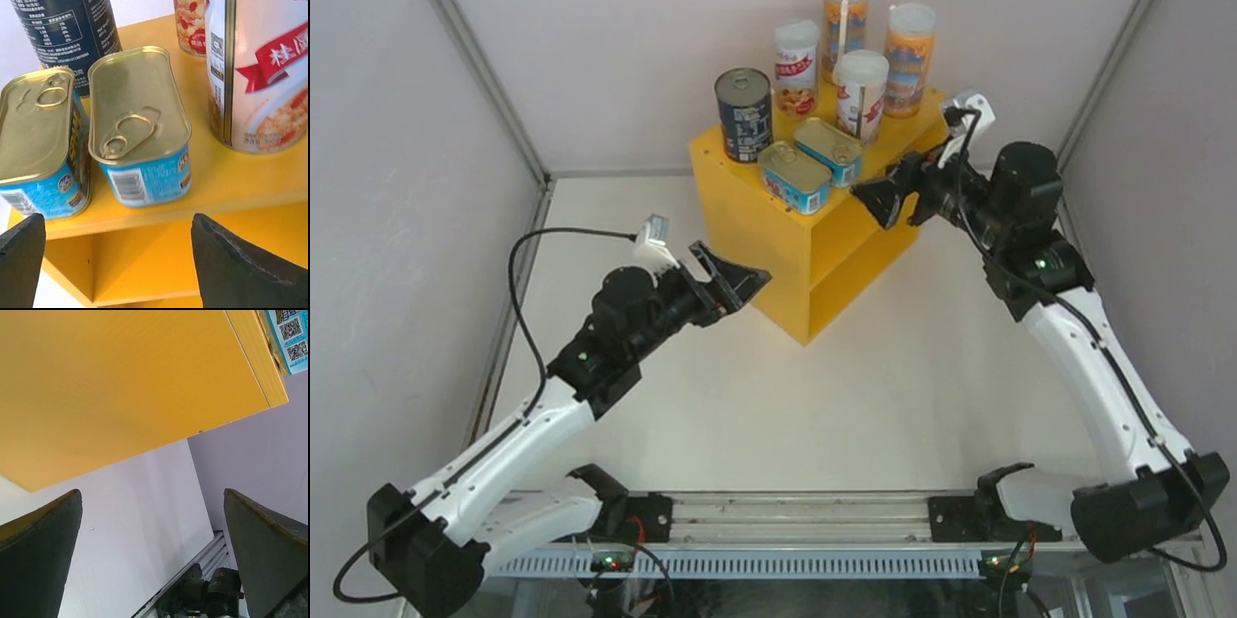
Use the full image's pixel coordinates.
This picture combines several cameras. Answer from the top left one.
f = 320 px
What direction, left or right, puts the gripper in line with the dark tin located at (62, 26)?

Left

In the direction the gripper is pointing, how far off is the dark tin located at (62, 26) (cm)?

15.4 cm

